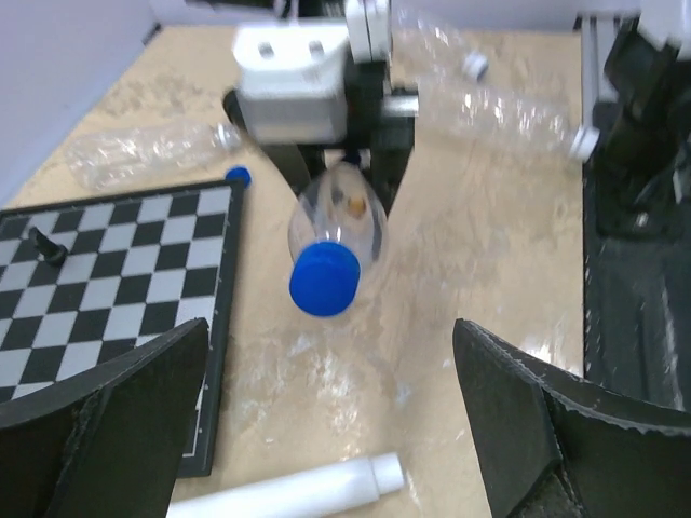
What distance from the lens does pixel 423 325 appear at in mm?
383

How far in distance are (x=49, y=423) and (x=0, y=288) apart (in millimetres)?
494

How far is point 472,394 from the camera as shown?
0.128m

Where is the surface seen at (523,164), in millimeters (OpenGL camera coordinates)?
(192, 110, -472)

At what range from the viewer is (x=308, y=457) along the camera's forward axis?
13.14 inches

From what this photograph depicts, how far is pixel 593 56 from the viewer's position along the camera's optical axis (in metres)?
0.556

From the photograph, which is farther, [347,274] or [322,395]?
[322,395]

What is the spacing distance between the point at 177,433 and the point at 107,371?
35 mm

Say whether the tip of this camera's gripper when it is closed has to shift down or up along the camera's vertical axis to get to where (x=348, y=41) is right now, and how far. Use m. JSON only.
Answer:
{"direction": "up", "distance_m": 0.111}

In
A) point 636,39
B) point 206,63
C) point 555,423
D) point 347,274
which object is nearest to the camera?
point 555,423

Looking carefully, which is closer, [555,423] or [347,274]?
[555,423]

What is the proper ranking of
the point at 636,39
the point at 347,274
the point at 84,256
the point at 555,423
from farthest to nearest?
the point at 84,256
the point at 636,39
the point at 347,274
the point at 555,423

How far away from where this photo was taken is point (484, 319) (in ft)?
1.240

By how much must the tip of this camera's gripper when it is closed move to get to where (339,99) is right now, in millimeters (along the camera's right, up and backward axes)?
(3, 87, -13)

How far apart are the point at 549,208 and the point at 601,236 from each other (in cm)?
5.7

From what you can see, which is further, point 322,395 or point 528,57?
point 528,57

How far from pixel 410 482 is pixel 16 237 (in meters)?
0.505

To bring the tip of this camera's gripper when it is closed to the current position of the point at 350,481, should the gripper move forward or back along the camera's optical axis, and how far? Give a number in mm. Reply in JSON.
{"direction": "forward", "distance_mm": 146}

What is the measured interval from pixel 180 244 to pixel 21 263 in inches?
7.32

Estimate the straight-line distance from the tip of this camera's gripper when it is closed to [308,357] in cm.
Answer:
24.2

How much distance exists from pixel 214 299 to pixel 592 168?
416 mm

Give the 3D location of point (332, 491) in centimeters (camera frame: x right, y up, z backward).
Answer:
(-1.4, -16.1, -29.3)

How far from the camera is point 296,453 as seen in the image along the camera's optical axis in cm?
33.6

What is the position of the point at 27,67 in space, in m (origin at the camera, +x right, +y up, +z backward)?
(-0.454, 0.273, -0.583)

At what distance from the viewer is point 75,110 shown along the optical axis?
2.144 feet

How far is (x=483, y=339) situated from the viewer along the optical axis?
0.121 meters

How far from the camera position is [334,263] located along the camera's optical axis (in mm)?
176
